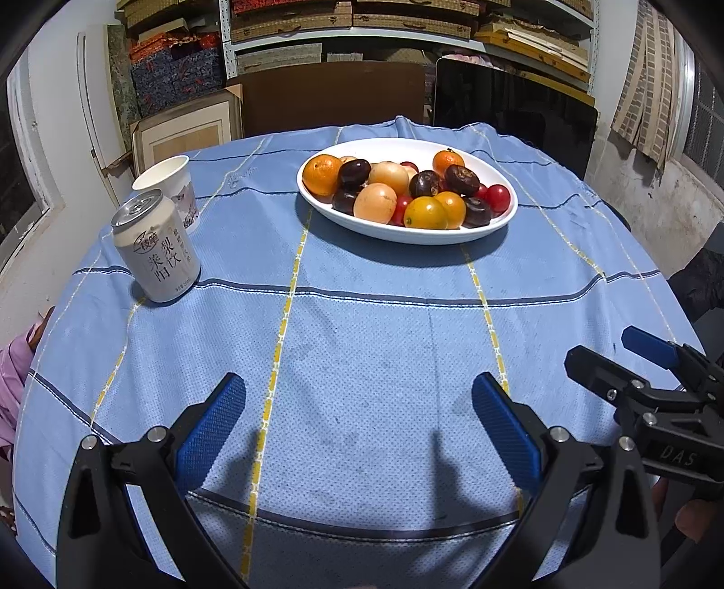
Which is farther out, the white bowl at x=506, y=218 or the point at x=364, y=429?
white bowl at x=506, y=218
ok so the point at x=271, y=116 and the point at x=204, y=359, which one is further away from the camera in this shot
point at x=271, y=116
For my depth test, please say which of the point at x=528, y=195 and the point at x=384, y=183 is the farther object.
point at x=528, y=195
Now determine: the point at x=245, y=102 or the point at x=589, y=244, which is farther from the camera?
point at x=245, y=102
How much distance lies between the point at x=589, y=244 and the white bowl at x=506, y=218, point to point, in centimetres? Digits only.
13.2
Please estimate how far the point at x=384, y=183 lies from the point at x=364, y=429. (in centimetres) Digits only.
20.8
